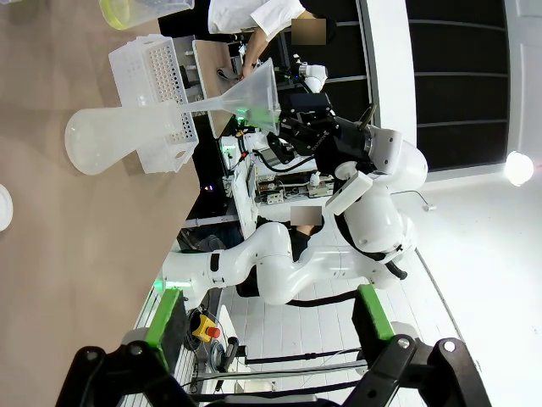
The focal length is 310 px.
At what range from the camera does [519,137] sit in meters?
3.93

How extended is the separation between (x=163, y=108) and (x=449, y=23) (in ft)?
15.30

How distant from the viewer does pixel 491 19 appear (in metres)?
3.12

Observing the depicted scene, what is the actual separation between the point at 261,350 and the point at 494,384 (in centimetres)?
213.6

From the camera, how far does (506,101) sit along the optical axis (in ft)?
12.38

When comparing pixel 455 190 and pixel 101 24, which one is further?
pixel 455 190

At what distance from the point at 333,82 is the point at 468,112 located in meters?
2.22

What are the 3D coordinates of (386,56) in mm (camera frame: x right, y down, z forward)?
(1561, -2045, 3559)

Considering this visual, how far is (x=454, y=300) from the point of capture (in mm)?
2574

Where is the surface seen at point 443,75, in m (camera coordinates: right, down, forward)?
(2.515, -1.933, 3.668)

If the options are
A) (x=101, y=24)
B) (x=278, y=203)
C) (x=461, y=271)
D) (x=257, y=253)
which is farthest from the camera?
(x=278, y=203)

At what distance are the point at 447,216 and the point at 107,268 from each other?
421.0 cm

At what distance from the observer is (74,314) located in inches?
13.15

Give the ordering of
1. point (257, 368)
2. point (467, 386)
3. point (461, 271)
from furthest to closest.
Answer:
1. point (461, 271)
2. point (257, 368)
3. point (467, 386)

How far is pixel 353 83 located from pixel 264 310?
3261 mm

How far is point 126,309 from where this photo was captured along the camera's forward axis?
46.2 cm

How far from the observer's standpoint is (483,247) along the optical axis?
3.03 m

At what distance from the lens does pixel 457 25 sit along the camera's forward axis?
3249 mm

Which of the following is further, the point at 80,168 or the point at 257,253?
the point at 257,253

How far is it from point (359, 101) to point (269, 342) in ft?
11.29

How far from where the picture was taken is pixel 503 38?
325.1cm

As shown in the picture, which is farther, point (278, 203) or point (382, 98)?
point (278, 203)

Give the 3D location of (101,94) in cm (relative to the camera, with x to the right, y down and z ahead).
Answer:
(-30.0, -20.4, 46.2)
